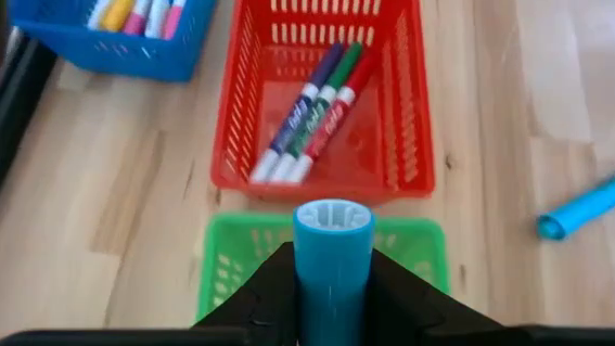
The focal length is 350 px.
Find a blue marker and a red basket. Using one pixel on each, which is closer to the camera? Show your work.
Blue marker: pixel (559, 222), depth ≈ 21.2 cm
Red basket: pixel (373, 167), depth ≈ 23.7 cm
Compare the depths: 21.2 < 23.7
Answer: blue marker
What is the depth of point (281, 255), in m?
0.094
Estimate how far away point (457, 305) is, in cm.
6.6
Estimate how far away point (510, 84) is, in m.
0.262
